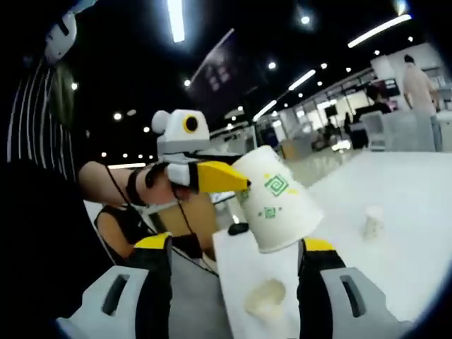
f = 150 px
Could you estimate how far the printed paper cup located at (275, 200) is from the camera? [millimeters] The camera is 113 millimeters from the printed paper cup located at (275, 200).
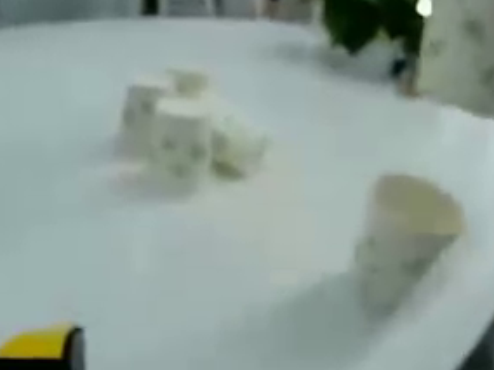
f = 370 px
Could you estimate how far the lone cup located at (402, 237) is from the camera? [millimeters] The camera is 221 millimeters from the lone cup located at (402, 237).
